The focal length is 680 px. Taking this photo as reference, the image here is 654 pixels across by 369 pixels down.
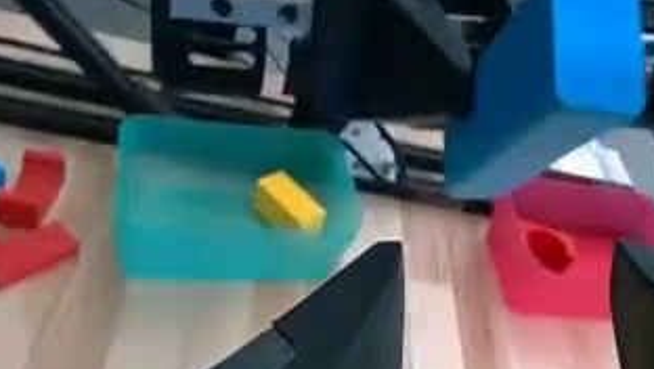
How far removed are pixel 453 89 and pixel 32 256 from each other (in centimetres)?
44.0

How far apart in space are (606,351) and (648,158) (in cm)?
218.2

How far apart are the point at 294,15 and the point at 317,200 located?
1.343ft

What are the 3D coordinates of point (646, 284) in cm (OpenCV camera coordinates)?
(4.2, 1.3, 8.4)

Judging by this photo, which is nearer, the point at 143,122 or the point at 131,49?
the point at 143,122

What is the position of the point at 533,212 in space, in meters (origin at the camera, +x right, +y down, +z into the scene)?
(0.213, 0.029, 0.678)

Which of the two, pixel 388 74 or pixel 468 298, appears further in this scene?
pixel 468 298

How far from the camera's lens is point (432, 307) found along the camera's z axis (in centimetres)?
58.7

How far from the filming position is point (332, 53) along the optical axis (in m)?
0.198

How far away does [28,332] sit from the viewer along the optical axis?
0.491 meters

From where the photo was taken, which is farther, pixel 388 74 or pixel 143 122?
pixel 143 122

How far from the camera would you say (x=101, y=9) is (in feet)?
2.926

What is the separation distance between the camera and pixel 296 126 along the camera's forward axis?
26.72 inches

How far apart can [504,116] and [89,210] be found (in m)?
0.498

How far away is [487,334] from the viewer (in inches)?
22.66

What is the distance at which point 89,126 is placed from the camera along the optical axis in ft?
2.102

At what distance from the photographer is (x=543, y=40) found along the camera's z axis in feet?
0.397

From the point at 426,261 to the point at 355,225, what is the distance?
113 mm

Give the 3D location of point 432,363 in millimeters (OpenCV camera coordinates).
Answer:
(86, 143, 541)

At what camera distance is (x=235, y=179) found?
64.7 centimetres

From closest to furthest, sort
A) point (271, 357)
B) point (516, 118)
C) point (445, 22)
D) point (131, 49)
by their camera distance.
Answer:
point (271, 357) → point (516, 118) → point (445, 22) → point (131, 49)

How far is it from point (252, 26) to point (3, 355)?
351 millimetres

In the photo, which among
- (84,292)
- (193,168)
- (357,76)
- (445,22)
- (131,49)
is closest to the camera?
(445,22)
